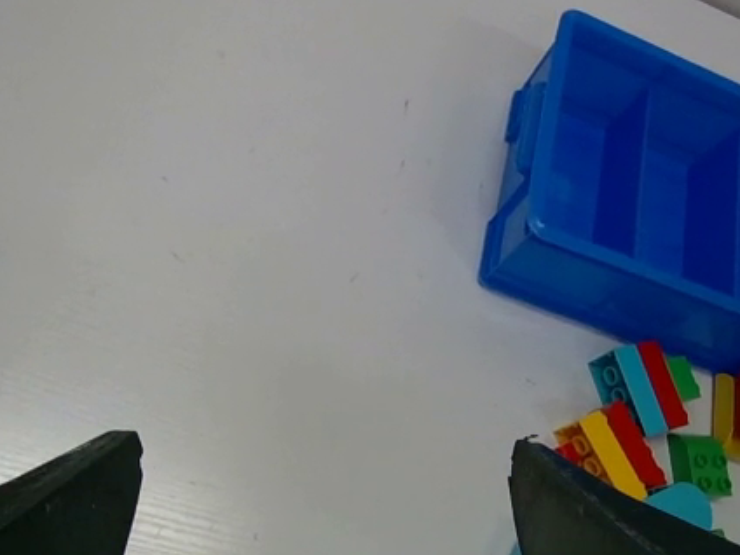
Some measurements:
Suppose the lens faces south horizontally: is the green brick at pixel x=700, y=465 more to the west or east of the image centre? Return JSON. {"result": "west"}
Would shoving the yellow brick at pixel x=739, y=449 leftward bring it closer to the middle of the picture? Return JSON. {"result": "yes"}
